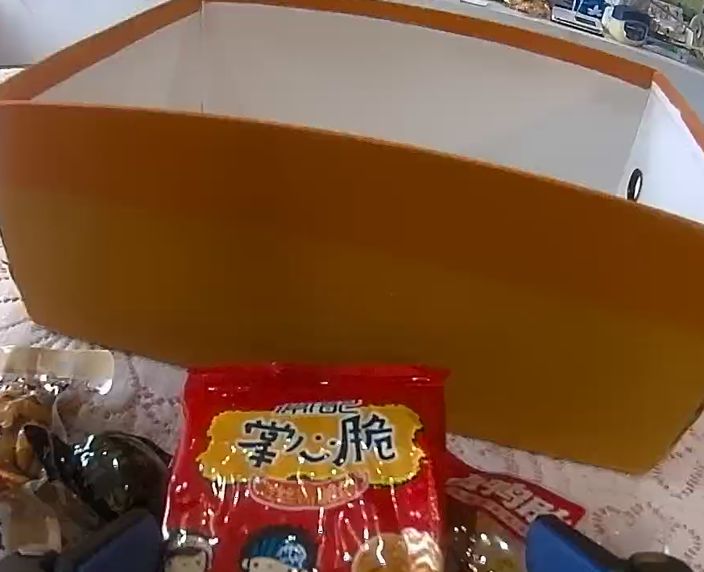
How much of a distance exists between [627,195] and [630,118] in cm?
5.0

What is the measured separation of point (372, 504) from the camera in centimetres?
15.2

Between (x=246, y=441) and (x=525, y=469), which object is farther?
(x=525, y=469)

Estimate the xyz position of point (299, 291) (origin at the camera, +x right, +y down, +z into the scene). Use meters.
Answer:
(-0.018, 0.002, 0.212)

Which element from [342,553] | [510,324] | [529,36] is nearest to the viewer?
[342,553]

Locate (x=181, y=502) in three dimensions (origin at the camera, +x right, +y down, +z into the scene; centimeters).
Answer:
(-4.8, 5.9, 15.6)

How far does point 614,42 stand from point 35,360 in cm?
161.3

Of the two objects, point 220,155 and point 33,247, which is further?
point 33,247

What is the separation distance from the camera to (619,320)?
186mm

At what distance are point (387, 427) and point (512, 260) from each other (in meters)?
0.064

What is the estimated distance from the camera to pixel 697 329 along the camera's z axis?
7.08 inches

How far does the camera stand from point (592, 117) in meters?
0.348

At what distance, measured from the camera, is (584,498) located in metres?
0.220

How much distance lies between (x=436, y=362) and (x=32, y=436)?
14.2 cm

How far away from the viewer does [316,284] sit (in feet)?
0.683

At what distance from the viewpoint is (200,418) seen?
7.21 inches

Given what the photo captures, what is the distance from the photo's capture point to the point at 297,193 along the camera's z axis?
188 millimetres

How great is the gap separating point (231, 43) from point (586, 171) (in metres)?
0.245

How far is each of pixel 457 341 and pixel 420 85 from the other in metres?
0.214

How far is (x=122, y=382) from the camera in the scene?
24.3cm

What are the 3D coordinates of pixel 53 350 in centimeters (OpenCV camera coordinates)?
(-12.9, 2.4, 23.8)

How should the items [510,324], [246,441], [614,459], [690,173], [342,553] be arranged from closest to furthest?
[342,553], [246,441], [510,324], [614,459], [690,173]

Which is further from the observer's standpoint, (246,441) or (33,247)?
(33,247)
